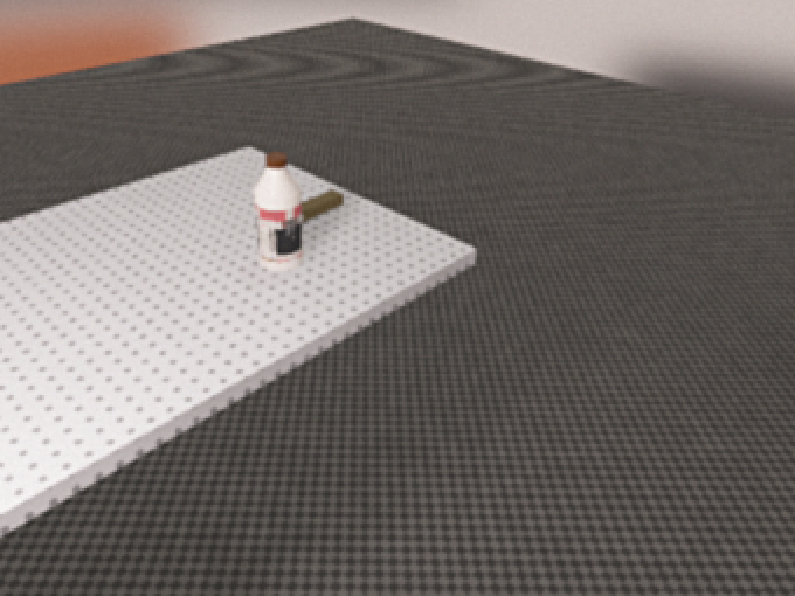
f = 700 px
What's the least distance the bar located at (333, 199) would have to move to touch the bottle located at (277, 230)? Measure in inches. About 3.0 inches
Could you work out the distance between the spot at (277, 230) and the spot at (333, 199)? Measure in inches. About 8.7 inches
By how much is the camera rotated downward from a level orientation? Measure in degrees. About 34°
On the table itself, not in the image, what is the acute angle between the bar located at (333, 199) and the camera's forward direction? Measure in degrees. About 39°
